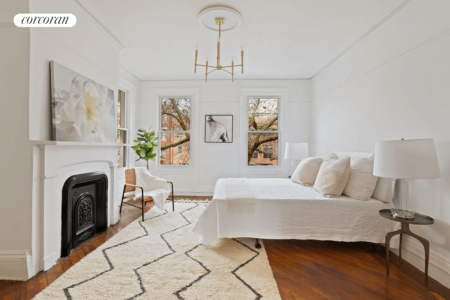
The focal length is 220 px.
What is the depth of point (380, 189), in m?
2.469
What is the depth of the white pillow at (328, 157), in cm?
327.7
